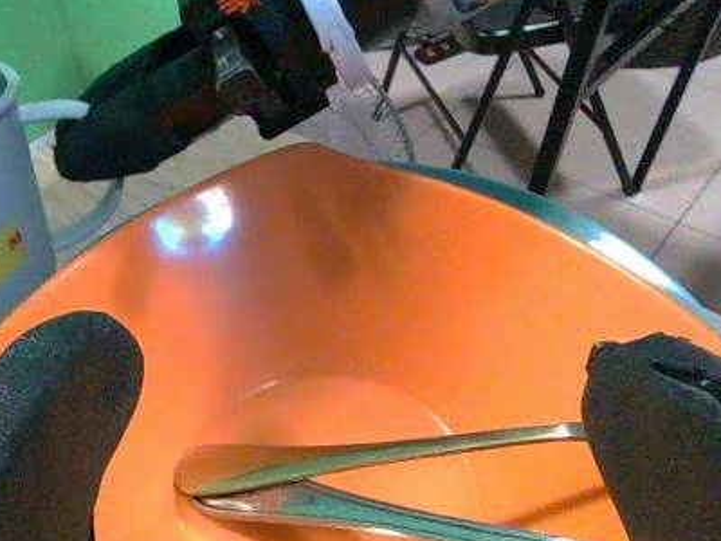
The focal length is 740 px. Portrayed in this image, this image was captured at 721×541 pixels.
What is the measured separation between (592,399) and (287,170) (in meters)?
0.15

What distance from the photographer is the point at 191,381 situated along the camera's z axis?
0.769 ft

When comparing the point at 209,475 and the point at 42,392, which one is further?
the point at 209,475

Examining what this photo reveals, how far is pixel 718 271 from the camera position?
1.16 meters

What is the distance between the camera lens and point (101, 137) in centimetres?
24.2

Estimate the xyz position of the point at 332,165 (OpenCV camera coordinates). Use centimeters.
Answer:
(-0.9, -3.4, 23.8)

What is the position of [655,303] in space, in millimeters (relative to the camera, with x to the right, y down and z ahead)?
(78, 9, 202)

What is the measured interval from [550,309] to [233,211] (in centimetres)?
10.3

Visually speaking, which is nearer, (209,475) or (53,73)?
(209,475)

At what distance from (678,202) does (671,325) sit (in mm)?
1160

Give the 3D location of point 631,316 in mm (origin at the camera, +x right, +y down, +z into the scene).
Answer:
(73, 13, 206)

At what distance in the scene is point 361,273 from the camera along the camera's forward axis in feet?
0.80

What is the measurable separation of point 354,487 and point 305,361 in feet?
0.15

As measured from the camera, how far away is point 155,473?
218 mm

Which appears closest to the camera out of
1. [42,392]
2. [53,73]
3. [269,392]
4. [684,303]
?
[42,392]

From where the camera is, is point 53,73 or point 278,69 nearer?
point 278,69

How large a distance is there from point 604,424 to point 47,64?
34.4cm

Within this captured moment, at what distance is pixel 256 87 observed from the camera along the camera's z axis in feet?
0.69

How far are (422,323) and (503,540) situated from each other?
3.15 inches

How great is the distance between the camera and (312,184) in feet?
0.79

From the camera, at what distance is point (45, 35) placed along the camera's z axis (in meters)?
0.35

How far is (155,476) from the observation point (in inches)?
8.57

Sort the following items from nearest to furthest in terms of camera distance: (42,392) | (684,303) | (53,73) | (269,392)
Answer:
(42,392) < (684,303) < (269,392) < (53,73)
